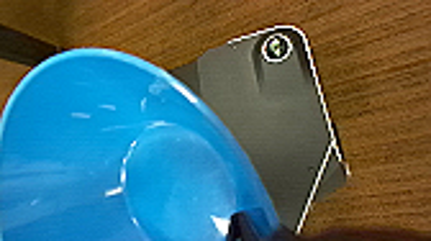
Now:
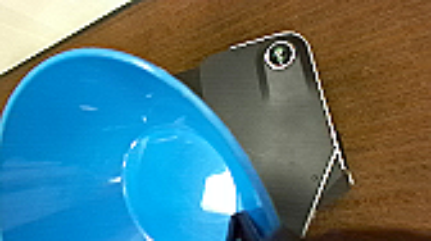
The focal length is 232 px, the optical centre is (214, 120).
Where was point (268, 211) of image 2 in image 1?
on the gripper
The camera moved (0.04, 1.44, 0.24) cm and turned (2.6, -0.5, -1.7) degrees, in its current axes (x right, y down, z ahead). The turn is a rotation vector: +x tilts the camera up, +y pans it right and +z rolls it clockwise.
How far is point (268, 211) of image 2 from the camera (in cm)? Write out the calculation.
Match in image 1: it moves with the camera, so can't triangulate
Depth ≈ 10.4 cm
